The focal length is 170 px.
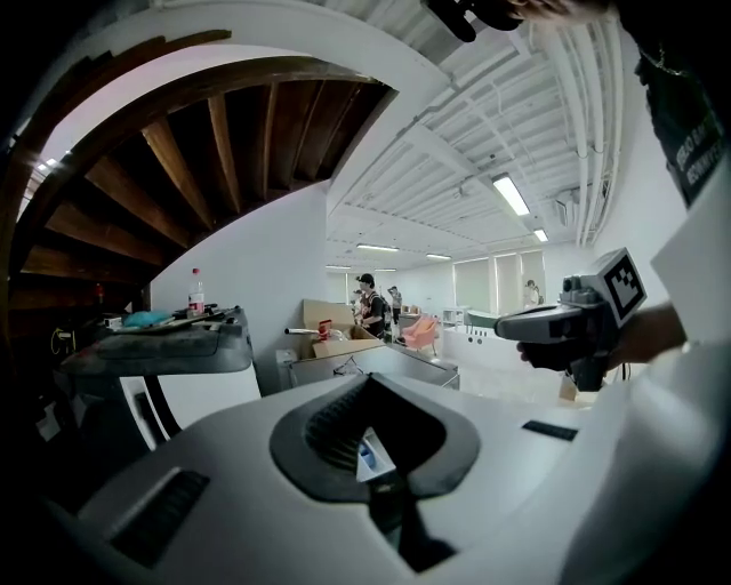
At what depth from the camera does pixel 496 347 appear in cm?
258.8

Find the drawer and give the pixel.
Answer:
(371, 455)

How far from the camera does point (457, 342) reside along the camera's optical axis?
129.95 inches

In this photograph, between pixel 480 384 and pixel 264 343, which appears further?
pixel 480 384

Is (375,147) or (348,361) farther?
(375,147)

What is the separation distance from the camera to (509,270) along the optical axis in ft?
15.552

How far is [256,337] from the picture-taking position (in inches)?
58.30

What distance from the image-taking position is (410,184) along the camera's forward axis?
2.115 meters

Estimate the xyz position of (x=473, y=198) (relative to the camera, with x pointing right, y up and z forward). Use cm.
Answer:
(173.8, 146.7, 228.7)

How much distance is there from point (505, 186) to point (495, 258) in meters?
4.873

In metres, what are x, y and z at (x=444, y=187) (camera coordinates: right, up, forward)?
(1.140, 1.453, 2.105)

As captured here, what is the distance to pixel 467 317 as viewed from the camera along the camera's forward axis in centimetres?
543.2

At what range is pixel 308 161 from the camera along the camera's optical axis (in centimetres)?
134.1

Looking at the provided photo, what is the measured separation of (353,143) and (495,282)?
20.012 feet

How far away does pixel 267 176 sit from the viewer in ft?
4.131

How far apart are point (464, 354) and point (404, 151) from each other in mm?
3627

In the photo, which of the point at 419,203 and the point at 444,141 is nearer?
the point at 444,141

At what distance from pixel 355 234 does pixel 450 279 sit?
4200 mm
